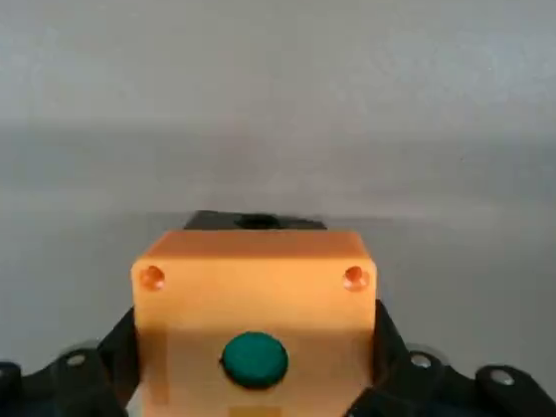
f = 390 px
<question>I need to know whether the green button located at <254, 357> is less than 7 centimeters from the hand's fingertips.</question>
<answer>Yes.</answer>
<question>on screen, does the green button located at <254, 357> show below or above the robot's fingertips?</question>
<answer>Below.</answer>
